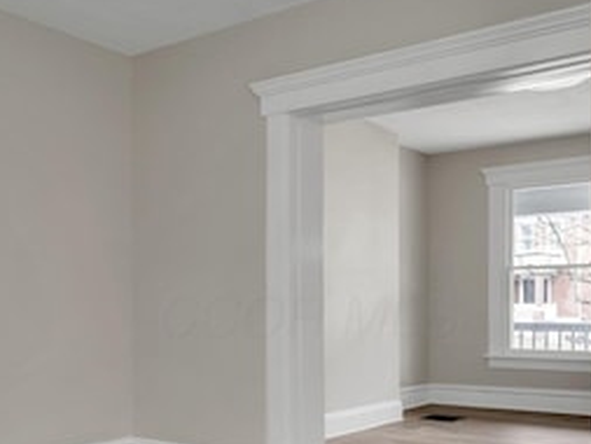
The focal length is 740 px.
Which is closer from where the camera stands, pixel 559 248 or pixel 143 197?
pixel 143 197

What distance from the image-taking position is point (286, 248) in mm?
4187

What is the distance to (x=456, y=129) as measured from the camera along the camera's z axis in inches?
285

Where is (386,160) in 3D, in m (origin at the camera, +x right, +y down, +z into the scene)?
(0.88, -0.57, 7.20)

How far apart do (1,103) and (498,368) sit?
5.50 metres

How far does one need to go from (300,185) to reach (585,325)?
14.2 feet

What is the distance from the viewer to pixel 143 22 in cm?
448

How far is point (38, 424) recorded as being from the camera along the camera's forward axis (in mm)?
4239

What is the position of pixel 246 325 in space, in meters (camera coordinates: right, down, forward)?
(-0.28, 0.62, 4.27)

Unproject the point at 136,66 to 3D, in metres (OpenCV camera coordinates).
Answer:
(-1.04, -0.99, 5.03)

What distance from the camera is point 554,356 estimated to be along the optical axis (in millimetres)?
7292

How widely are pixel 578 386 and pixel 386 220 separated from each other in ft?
8.22

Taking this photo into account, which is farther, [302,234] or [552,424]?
[552,424]

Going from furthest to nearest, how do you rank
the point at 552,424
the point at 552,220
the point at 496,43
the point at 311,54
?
the point at 552,220
the point at 552,424
the point at 311,54
the point at 496,43

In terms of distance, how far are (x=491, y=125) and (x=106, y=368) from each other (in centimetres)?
426

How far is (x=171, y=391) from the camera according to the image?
458 centimetres

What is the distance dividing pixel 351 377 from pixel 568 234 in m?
2.81

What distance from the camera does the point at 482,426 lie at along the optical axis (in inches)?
253

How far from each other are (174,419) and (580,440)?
3.25 m

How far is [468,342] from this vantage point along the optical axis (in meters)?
7.89

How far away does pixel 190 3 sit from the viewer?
13.8ft

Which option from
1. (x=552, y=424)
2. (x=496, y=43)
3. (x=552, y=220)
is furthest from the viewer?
(x=552, y=220)
